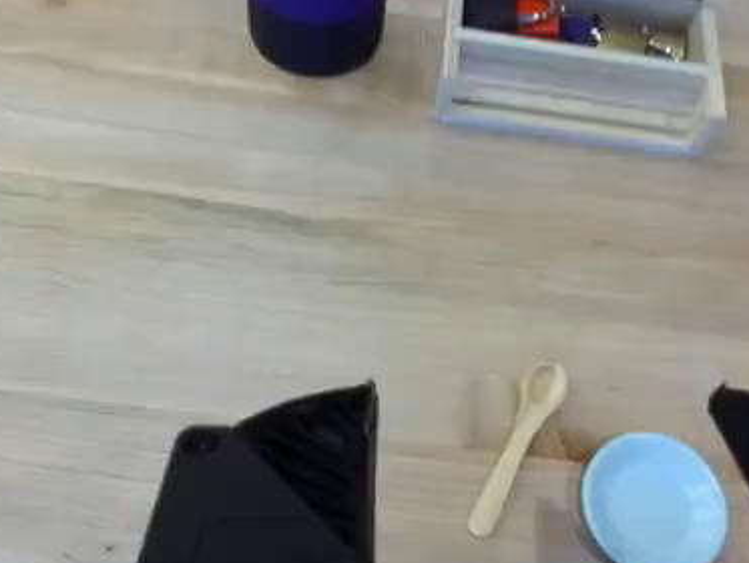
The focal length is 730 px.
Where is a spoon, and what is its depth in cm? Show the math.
Pixel: (541, 393)
Opposite edges: (470, 531), (554, 364)
Apparent span = √((554 - 470)² + (531 - 364)²) = 187 px
True span ≈ 11.0 cm
Depth = focal length × true span / apparent span = 730 × 11.0 / 187 = 42.9 cm
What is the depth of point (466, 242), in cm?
45.7
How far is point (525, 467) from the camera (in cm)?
40.2
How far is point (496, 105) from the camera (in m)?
0.491
